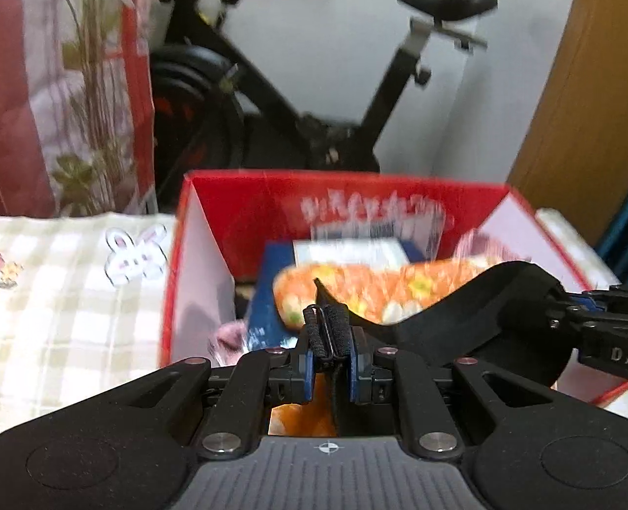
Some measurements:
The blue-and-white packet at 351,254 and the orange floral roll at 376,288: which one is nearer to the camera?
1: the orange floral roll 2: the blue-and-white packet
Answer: 1
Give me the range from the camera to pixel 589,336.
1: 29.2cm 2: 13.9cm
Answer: 2
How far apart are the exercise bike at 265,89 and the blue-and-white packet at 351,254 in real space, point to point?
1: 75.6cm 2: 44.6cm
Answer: 1
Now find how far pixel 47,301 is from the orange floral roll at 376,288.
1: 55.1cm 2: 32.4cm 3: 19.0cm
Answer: 2
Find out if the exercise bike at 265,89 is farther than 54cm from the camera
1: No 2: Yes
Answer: 2
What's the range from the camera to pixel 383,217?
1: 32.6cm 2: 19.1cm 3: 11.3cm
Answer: 1
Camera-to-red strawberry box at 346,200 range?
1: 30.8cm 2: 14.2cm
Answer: 1
